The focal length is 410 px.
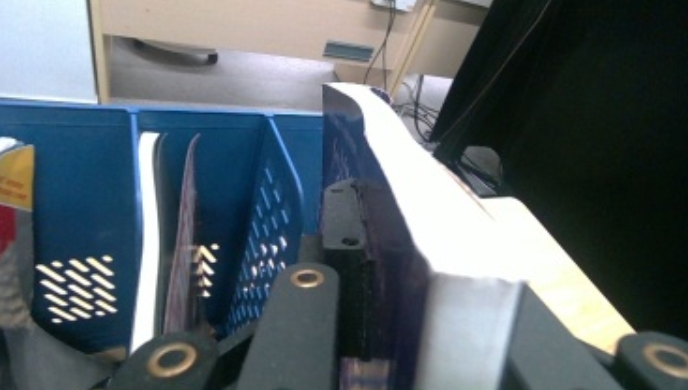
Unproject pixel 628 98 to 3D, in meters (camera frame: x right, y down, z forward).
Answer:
(0.944, -0.321, 1.356)

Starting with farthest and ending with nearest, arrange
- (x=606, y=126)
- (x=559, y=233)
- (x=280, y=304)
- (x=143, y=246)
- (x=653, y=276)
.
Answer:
1. (x=559, y=233)
2. (x=606, y=126)
3. (x=653, y=276)
4. (x=143, y=246)
5. (x=280, y=304)

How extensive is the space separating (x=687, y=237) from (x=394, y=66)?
1188mm

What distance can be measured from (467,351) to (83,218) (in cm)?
29.1

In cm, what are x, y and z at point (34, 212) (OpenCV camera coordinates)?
(-19.7, 1.1, 25.2)

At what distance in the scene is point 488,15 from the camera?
4.784 ft

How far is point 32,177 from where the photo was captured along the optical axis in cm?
22.8

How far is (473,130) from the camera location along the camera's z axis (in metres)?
1.75

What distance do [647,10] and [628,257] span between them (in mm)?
797

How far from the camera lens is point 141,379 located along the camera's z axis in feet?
0.18

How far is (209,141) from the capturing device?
267 millimetres

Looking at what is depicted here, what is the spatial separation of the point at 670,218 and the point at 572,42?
2.276 ft

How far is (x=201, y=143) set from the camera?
266 millimetres

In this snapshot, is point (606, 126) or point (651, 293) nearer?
point (651, 293)

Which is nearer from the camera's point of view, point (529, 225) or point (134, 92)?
point (529, 225)

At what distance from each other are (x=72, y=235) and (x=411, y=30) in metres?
1.62

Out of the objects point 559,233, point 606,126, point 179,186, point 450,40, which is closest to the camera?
point 179,186

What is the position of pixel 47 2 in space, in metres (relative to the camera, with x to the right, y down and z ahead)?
(-0.860, -0.558, 1.146)

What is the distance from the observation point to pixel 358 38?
5.305 feet

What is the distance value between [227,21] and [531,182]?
1.35 m

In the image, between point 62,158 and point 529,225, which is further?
point 529,225

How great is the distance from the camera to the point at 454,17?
1691mm

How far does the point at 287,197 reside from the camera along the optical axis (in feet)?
0.81
